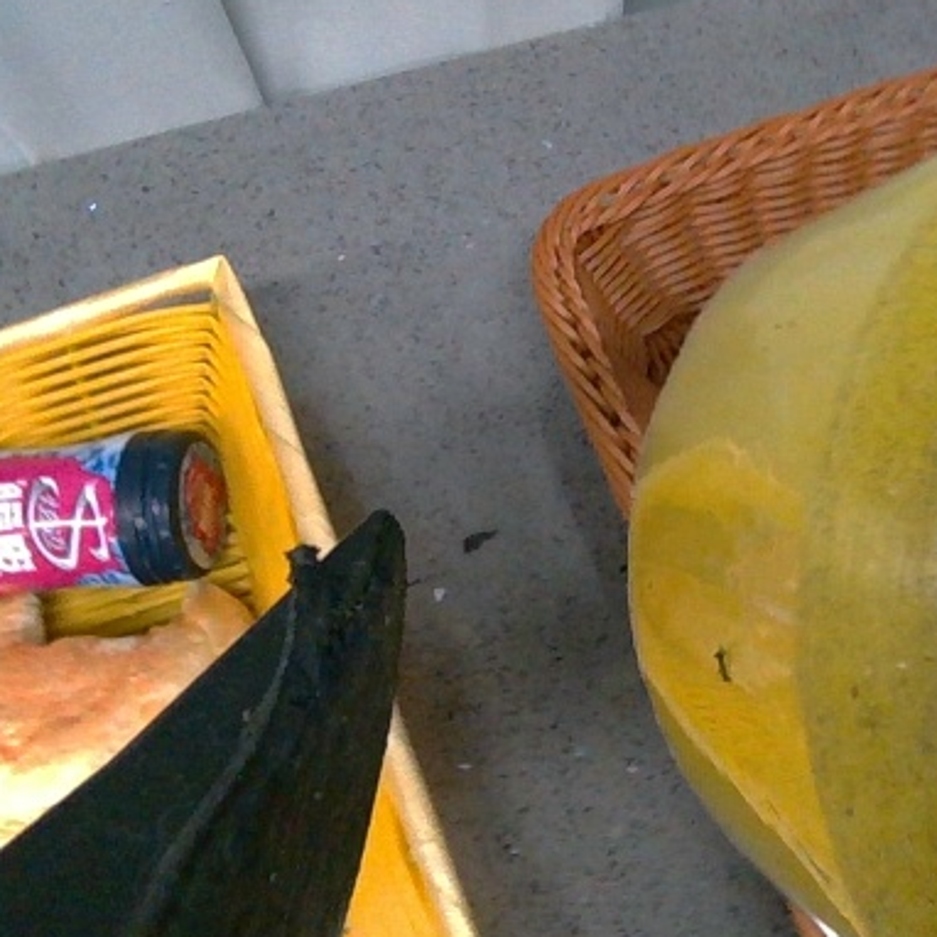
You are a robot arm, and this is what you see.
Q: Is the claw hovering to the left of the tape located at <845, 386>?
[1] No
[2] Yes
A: 2
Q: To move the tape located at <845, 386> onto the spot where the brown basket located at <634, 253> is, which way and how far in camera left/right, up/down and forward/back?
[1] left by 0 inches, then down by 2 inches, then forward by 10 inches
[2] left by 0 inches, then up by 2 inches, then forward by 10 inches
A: 2
